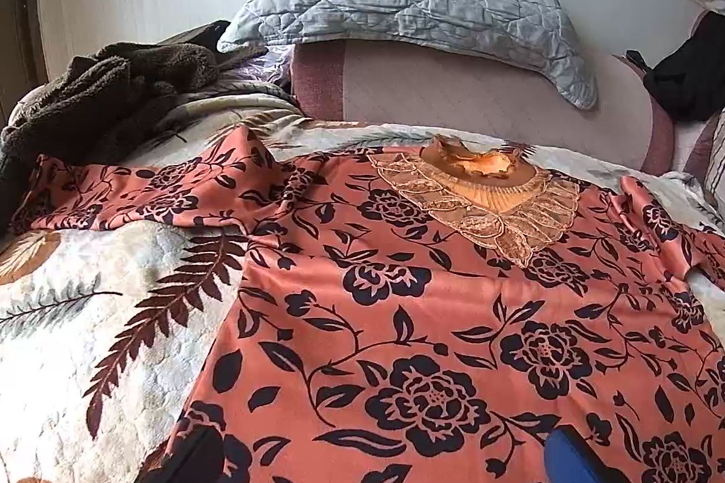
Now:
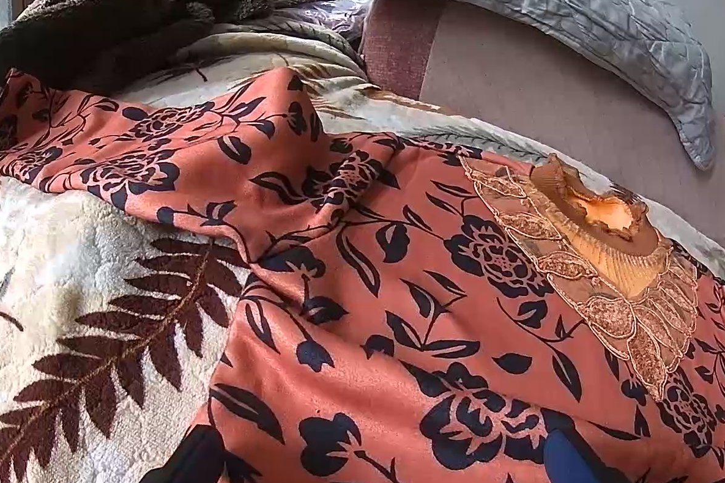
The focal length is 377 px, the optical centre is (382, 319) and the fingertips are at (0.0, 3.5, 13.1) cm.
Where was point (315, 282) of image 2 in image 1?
[283, 237]
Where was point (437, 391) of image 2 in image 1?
[346, 265]
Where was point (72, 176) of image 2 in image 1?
[129, 214]
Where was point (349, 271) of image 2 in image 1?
[300, 230]
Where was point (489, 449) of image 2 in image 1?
[383, 291]
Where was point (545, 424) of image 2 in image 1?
[411, 273]
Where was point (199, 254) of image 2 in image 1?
[218, 240]
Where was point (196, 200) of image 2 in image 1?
[213, 211]
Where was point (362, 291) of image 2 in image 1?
[309, 238]
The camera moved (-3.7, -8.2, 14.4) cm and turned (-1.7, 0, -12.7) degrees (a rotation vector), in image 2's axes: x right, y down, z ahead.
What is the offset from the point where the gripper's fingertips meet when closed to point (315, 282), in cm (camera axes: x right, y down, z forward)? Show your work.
In image 1: (283, 237)
Lens distortion: too large to triangulate
Estimated depth ≈ 17.1 cm
Right of the camera = (x - centre x) * depth / focal length = (315 - 382) * 17.1 / 377 = -3.0 cm
Down from the camera = (y - centre y) * depth / focal length = (282 - 319) * 17.1 / 377 = -1.7 cm
Offset = (right, down, depth) - fingertips = (-3.0, -1.7, 17.1) - (0.0, 3.5, 13.1) = (-3.0, -5.2, 4.0) cm
Would closing now pinch that exact spot? no
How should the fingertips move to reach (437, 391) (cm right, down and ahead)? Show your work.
In image 1: (346, 265)
Lens distortion: small
Corrected for the turn = (346, 265) rotated by (1.7, 0, 12.7) degrees = (360, 247)
Disparity in y = 247 - 391 = -144 px
Pixels from centre = 247 - 319 = -72 px
Depth = (focal length * move down - pixels from centre * move ahead) / disparity = (377 * (-8.2) - (-72) * 14.4) / (-144) = (-3091.4 - (-1036.8)) / (-144) = -2054.6 / (-144) = 14.3 cm
Right of the camera = (x - centre x) * depth / focal length = (437 - 382) * 14.3 / 377 = 2.1 cm
Down from the camera = (y - centre y) * depth / focal length = (391 - 319) * 14.3 / 377 = 2.7 cm
Offset = (right, down, depth) - fingertips = (2.1, 2.7, 14.3) - (0.0, 3.5, 13.1) = (2.1, -0.8, 1.2) cm
Would closing now pinch that exact spot? maybe
